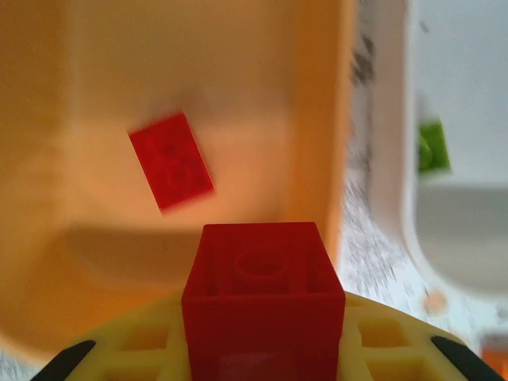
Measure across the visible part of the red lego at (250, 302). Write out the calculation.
True size ≈ 2.8 cm
Endpoints: (182, 302), (344, 302)
Size in pixels = 344 - 182 = 162 px
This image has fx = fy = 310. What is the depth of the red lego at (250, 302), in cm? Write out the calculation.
Distance = focal length * true size / size in pixels = 310 * 2.8 / 162 = 5.4 cm
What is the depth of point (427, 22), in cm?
19.4
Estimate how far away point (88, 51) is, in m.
0.182
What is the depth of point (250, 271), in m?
0.071
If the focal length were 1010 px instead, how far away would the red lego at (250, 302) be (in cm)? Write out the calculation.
Distance = focal length * true size / size in pixels = 1010 * 2.8 / 162 = 17.5 cm
